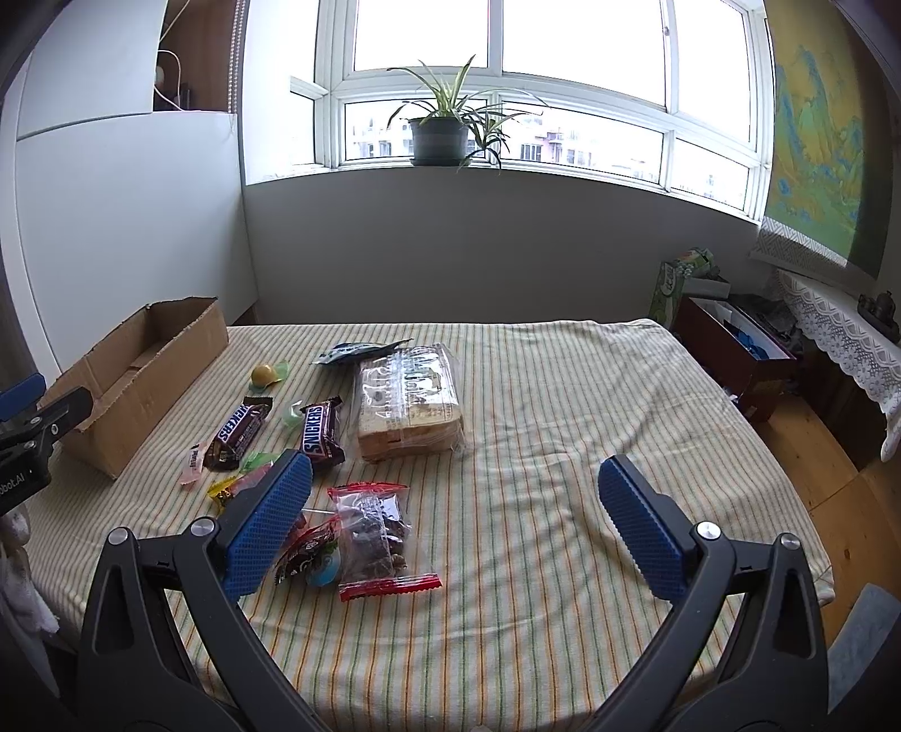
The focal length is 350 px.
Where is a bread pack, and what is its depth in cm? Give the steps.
Location: (408, 397)
Edge pixels: (359, 408), (457, 394)
Size in pixels = √((457 − 359)² + (408 − 394)²) = 99 px
True size ≈ 7.5 cm
Distance = focal length × true size ÷ size in pixels = 350 × 7.5 ÷ 99 = 26.5 cm
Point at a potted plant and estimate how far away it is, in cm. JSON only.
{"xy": [442, 130], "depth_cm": 65.4}
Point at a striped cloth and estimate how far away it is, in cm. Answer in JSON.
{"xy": [542, 614], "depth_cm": 14.8}
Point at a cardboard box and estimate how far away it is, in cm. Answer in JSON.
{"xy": [727, 354], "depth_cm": 56.7}
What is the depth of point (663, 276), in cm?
80.4
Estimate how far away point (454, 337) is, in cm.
40.8
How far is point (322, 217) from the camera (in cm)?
74.3
